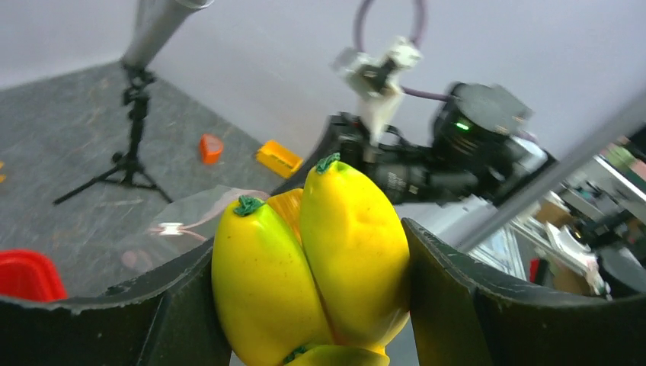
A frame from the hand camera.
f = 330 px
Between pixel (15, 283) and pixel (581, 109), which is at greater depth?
Pixel (581, 109).
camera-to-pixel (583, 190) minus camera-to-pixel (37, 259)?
67.4 cm.
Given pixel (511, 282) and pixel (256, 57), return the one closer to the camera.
Pixel (511, 282).
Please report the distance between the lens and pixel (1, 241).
44.3 cm.
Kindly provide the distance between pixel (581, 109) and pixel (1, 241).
98.9 cm.
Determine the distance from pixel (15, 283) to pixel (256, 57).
67.1 cm.
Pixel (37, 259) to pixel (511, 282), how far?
30.5 cm.
